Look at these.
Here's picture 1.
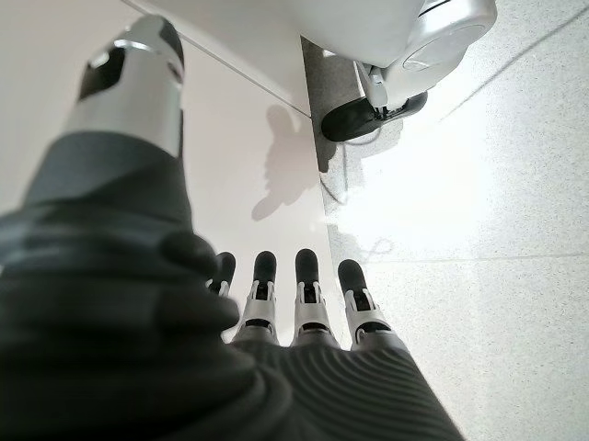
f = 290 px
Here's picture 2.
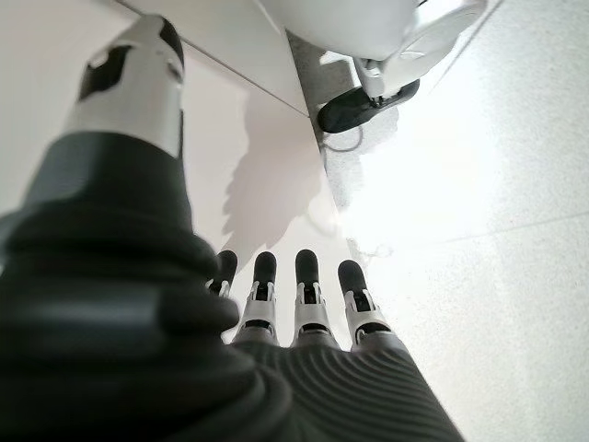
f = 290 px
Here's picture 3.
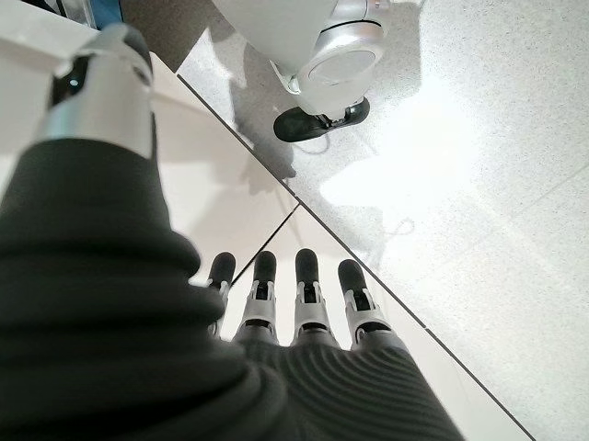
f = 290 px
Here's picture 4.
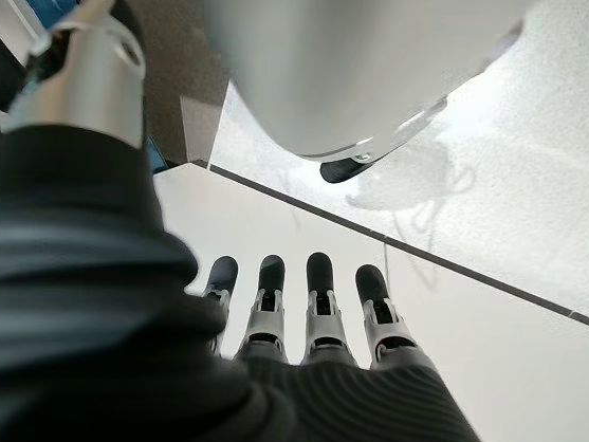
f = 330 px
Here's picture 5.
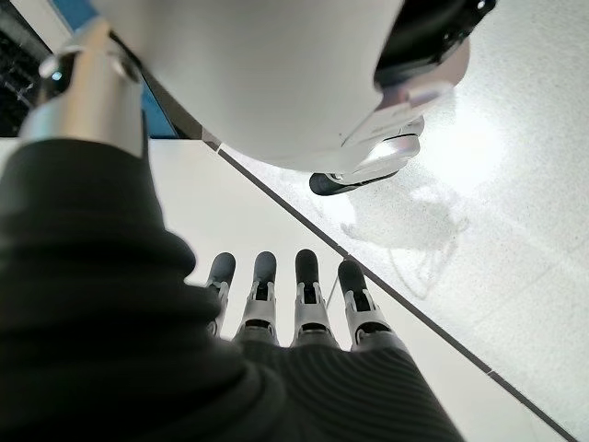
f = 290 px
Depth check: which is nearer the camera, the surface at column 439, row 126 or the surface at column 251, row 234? The surface at column 251, row 234, I think.
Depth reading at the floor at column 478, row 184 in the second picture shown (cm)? Its depth is about 50.4 cm.
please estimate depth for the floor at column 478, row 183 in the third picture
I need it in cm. Depth: 51.6 cm.
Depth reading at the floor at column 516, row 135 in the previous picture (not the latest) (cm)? The depth is 54.5 cm.
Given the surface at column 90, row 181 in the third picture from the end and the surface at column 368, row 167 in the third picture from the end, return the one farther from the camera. I think the surface at column 368, row 167 in the third picture from the end.
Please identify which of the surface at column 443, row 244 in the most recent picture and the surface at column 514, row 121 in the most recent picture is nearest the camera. The surface at column 514, row 121 in the most recent picture is nearer.
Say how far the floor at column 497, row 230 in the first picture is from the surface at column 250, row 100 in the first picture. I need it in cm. I get 47.1 cm.
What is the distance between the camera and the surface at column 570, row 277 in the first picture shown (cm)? The depth is 46.8 cm.
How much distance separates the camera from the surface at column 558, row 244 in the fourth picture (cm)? It's about 59.9 cm away.
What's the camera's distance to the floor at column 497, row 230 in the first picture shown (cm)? Roughly 49.1 cm from the viewpoint.
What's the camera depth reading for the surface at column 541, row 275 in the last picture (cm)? About 51.9 cm from the camera.
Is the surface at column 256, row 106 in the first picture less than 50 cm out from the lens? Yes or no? yes
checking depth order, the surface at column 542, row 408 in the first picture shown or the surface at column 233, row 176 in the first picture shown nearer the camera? The surface at column 233, row 176 in the first picture shown is nearer the lens.
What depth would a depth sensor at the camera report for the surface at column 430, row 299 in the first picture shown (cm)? About 54.2 cm from the camera.
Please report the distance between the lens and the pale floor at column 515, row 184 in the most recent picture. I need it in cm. 50.1 cm, roughly.
